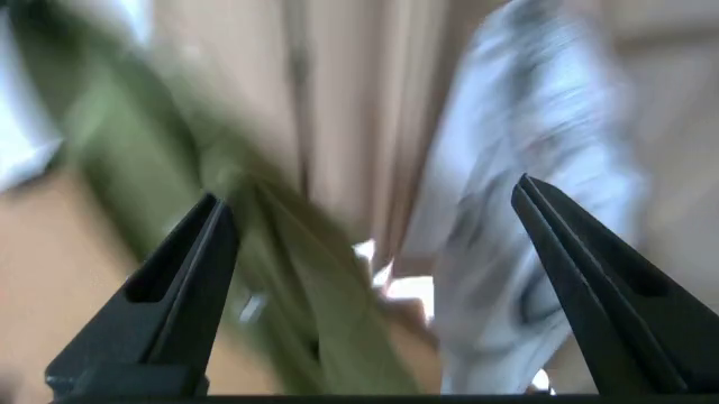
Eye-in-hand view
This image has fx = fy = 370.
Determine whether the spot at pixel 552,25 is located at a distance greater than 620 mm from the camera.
no
